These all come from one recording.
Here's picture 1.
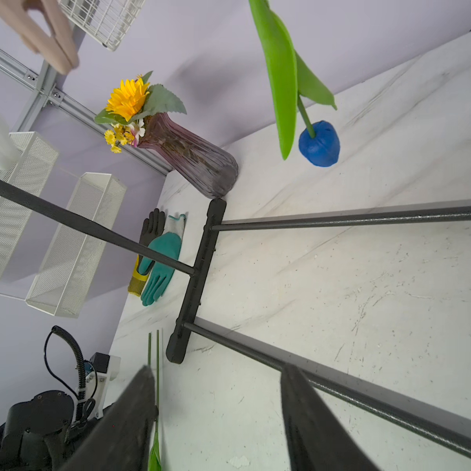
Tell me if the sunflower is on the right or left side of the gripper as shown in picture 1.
Left
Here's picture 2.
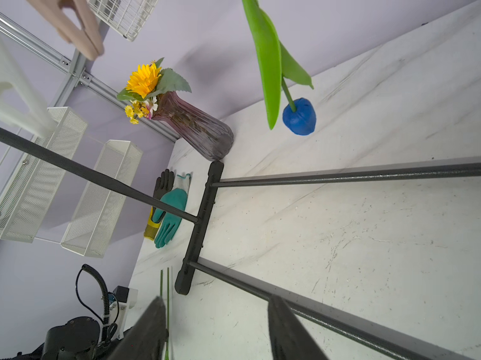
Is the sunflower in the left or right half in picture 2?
Left
